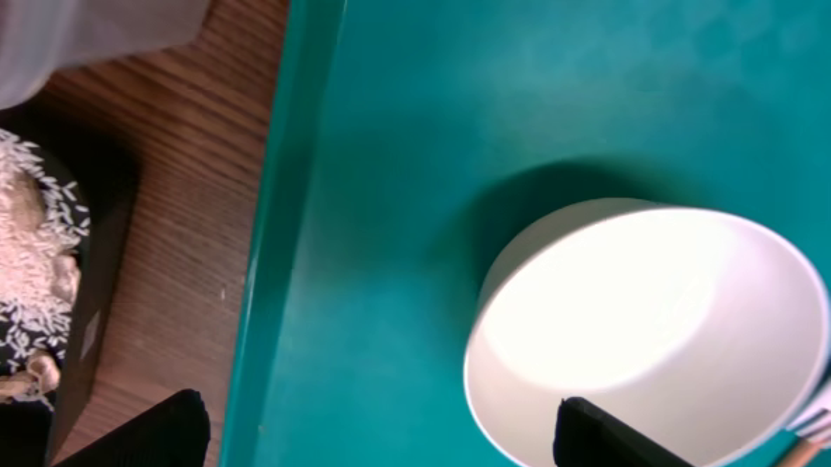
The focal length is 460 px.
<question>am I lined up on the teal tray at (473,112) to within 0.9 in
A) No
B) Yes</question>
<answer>A)</answer>
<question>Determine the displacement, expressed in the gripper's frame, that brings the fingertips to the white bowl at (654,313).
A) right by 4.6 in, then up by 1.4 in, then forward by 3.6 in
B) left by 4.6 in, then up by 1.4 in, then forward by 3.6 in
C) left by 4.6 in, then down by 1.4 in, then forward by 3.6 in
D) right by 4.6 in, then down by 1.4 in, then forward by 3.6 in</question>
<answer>D)</answer>
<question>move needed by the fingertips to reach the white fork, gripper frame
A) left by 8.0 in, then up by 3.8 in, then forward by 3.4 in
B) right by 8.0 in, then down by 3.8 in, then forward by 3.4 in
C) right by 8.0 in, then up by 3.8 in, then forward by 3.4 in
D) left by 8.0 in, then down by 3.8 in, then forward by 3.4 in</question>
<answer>B)</answer>
